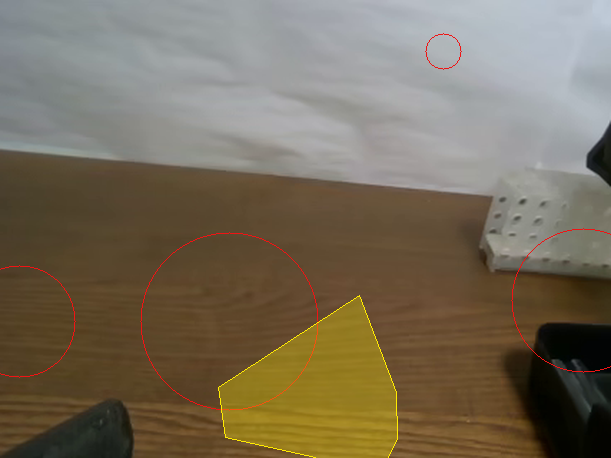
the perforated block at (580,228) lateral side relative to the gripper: right
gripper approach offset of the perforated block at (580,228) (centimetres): 36.5
